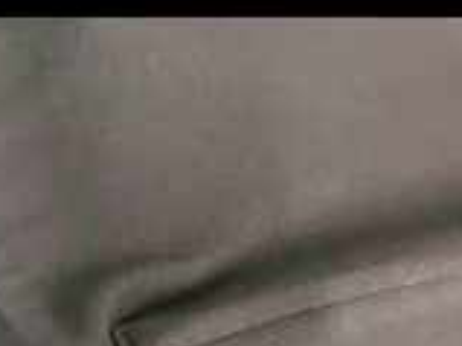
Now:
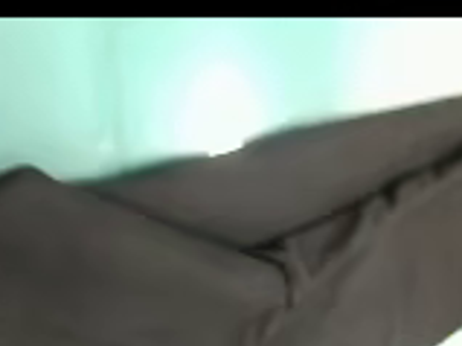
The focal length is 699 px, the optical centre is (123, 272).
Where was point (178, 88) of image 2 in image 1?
out of view
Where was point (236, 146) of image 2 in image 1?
out of view
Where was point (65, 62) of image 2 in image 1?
out of view
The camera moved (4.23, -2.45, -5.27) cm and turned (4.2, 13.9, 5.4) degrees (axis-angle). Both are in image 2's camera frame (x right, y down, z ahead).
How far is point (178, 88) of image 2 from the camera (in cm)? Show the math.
Match in image 1: out of view, so can't triangulate
Depth: about 35.2 cm
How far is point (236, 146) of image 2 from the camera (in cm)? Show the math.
Match in image 1: out of view, so can't triangulate
Depth: about 37.8 cm
